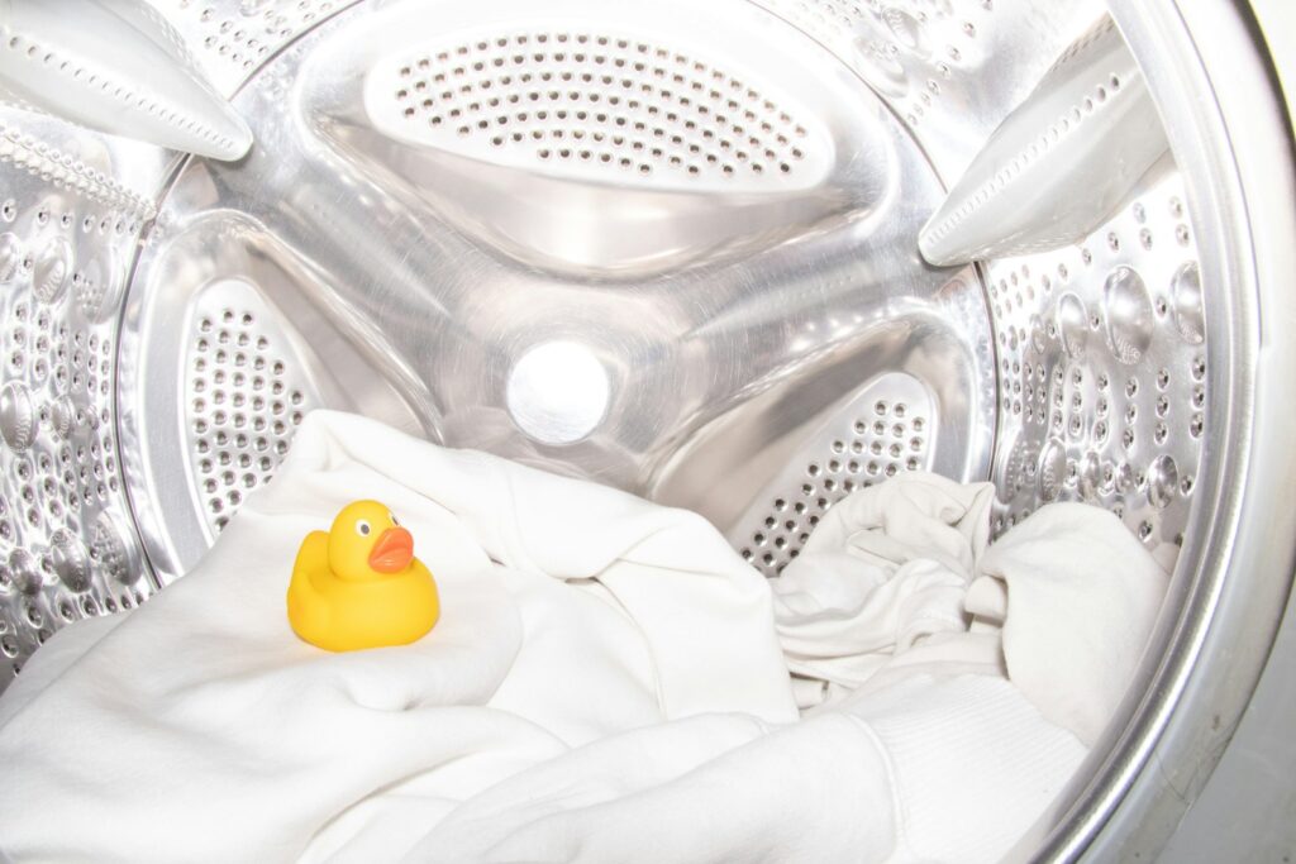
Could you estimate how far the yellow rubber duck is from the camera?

100.2 centimetres

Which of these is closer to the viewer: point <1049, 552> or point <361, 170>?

point <1049, 552>

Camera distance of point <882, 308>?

121.4 centimetres

